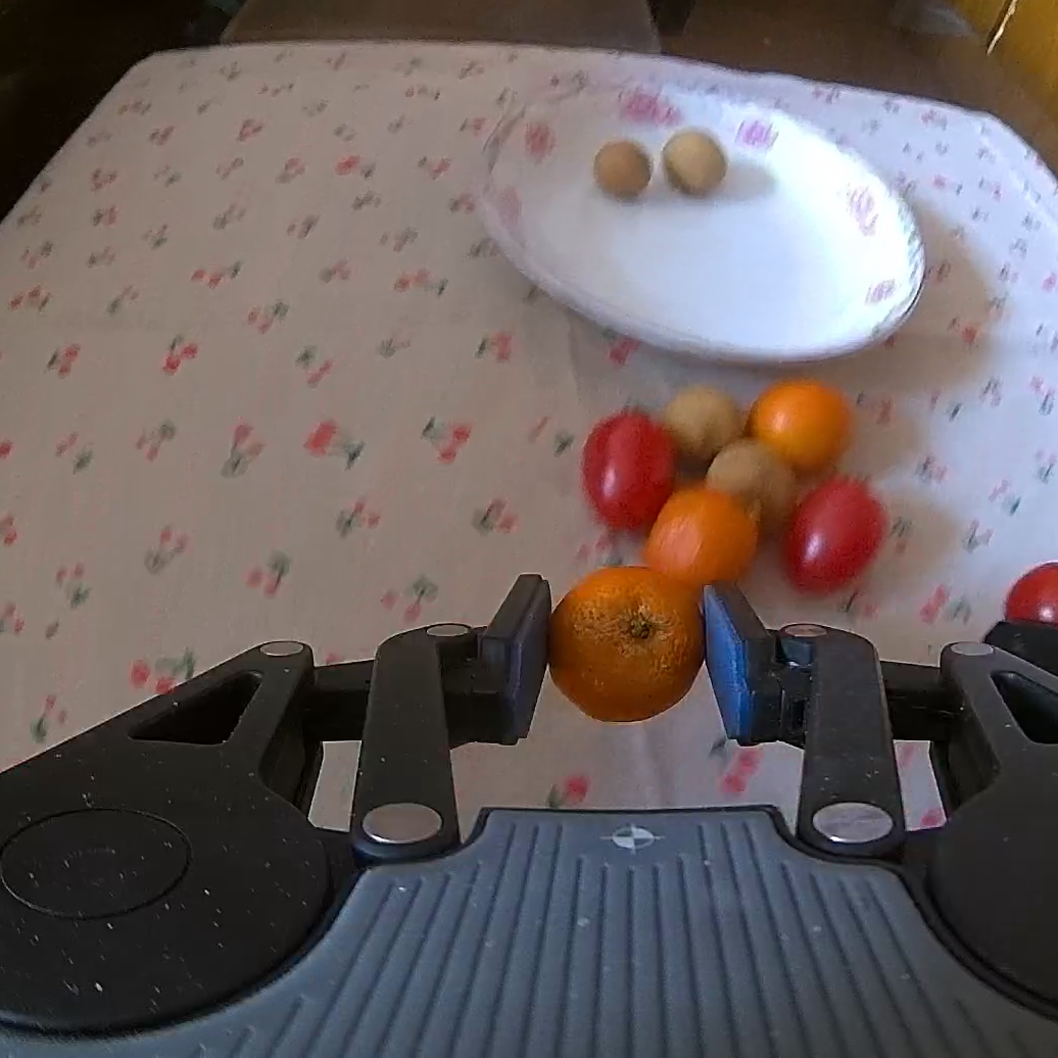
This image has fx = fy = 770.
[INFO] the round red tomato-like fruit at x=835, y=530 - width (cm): 3.6
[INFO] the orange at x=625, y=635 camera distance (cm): 13.7
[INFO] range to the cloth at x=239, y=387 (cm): 23.3
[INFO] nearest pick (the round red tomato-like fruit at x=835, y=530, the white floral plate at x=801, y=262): round red tomato-like fruit
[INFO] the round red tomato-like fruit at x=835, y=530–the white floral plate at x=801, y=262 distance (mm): 145
